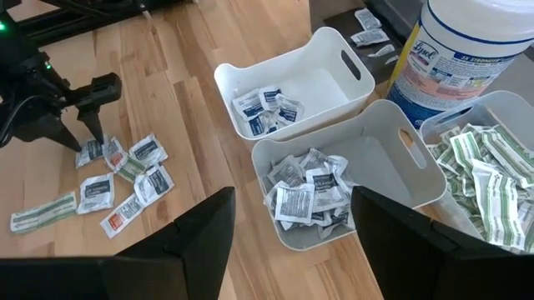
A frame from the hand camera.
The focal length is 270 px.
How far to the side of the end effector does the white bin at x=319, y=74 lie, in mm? Right by 71 mm
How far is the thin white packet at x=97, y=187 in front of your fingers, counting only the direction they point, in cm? 26.2 cm
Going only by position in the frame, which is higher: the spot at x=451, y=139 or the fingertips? The spot at x=451, y=139
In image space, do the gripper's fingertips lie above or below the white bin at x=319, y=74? Below
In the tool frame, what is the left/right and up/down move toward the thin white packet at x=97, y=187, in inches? Left by 10.8 in / down by 5.5 in
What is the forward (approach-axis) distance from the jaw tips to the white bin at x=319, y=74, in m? 0.381 m
